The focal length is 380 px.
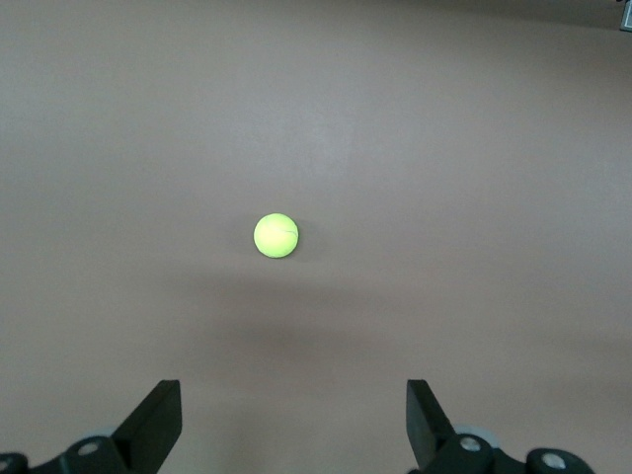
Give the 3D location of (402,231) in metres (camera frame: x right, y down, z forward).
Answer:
(0.133, -0.016, 0.613)

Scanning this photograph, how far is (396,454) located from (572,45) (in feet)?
2.362

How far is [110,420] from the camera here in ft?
2.104

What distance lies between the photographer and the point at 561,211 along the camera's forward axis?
2.012 feet

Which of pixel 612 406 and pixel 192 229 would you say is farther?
pixel 612 406

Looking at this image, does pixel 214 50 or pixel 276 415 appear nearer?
pixel 214 50

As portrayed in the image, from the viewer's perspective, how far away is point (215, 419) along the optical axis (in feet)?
2.110

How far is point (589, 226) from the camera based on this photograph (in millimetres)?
617

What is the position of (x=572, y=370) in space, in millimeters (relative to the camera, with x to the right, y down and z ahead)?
(429, 220, 643)

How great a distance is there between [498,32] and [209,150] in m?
0.479

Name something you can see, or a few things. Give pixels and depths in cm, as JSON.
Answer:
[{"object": "tennis ball", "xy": [276, 235], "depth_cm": 55.4}]

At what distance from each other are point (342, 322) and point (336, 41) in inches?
17.29

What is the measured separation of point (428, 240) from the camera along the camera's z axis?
0.615m

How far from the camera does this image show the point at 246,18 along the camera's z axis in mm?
573

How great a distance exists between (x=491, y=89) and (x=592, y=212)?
259 mm

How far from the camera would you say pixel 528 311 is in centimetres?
63.1

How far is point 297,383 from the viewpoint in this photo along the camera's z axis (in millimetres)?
638
